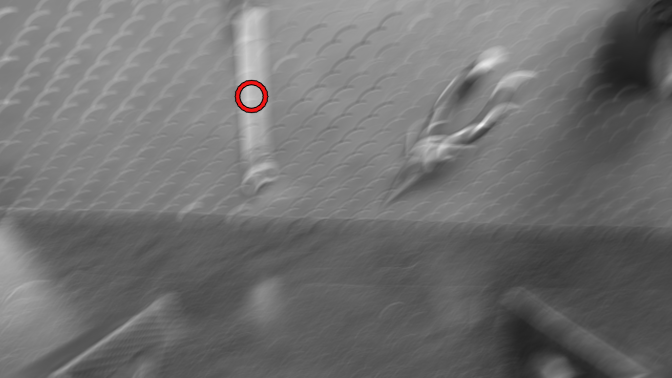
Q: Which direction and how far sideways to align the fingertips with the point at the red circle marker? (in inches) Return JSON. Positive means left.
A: {"left_in": 3.4}
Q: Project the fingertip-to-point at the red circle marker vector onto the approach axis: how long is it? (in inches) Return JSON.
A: {"value_in": 9.6}
